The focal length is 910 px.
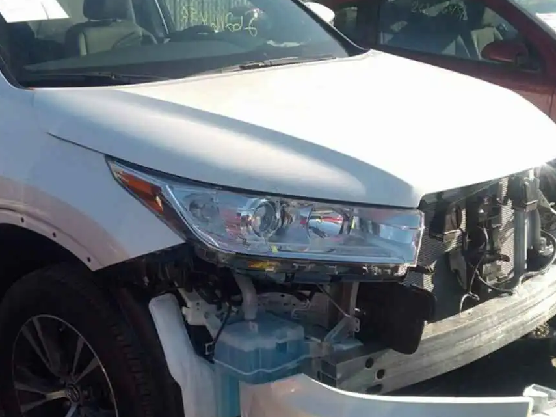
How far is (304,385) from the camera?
2.19 metres

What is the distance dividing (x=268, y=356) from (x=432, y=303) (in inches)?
17.8

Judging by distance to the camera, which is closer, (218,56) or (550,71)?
(218,56)

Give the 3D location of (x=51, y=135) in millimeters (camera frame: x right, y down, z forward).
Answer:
(-682, -217, 2705)

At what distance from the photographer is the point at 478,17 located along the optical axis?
255 inches

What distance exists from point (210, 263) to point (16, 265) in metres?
0.97

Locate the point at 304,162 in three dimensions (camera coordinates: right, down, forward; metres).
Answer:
(0.07, -0.12, 2.40)

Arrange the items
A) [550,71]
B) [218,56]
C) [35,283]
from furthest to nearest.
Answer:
[550,71] → [218,56] → [35,283]

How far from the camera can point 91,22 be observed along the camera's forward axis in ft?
11.1

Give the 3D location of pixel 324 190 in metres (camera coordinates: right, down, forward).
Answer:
(0.12, -0.04, 2.32)

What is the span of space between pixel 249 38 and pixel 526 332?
5.32 ft

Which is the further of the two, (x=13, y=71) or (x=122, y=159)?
(x=13, y=71)

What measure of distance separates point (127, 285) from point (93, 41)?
1128mm

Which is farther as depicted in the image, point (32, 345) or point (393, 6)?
point (393, 6)

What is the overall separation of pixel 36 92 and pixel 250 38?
107cm

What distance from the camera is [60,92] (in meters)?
2.86

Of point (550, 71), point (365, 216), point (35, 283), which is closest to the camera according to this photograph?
point (365, 216)

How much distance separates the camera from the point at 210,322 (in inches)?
97.3

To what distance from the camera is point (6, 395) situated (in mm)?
3051

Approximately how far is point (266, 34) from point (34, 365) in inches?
64.9

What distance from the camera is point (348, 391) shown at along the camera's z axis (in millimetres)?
2257

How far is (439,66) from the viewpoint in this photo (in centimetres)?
651

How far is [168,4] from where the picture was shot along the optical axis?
3.80 metres
